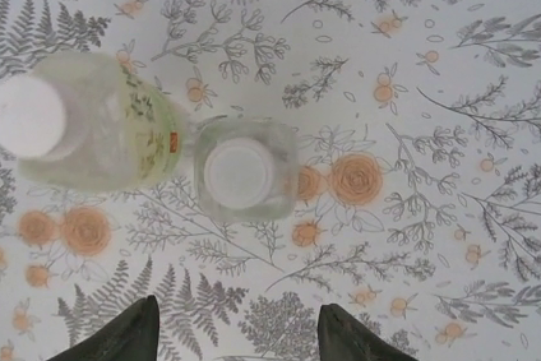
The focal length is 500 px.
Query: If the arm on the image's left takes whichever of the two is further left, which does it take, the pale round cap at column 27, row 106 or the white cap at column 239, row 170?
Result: the pale round cap
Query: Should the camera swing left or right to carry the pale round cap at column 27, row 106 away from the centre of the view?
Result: right
